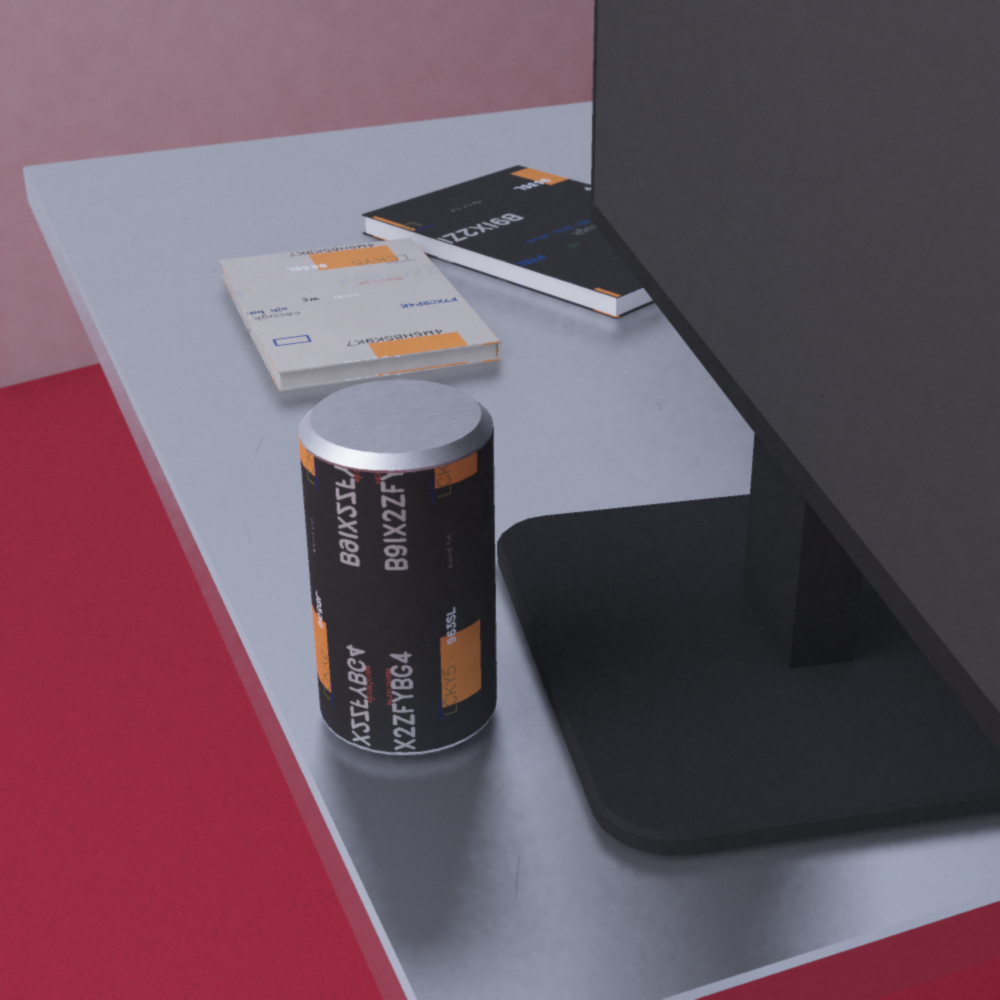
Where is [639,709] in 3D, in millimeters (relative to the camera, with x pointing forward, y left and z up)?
(573, -51, -76)

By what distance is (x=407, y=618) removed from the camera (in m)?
0.533

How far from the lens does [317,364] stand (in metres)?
0.846

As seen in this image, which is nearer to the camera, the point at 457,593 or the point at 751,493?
the point at 457,593

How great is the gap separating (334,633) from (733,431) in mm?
315

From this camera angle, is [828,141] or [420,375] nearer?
[828,141]

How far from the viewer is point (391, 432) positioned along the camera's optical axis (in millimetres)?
521

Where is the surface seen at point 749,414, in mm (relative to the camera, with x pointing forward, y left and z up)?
(581, -92, 32)

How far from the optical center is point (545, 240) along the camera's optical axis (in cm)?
101.0

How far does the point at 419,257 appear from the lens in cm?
99.2

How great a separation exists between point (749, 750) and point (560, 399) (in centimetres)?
31.8

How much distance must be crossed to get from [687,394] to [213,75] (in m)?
2.316

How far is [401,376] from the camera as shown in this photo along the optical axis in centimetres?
85.9

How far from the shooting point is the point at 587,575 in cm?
65.5

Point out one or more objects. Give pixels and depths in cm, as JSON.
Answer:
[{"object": "book", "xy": [355, 314], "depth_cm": 90.9}]

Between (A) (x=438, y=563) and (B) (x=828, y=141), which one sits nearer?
(B) (x=828, y=141)

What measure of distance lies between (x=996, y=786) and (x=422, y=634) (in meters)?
0.201

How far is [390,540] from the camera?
0.518m
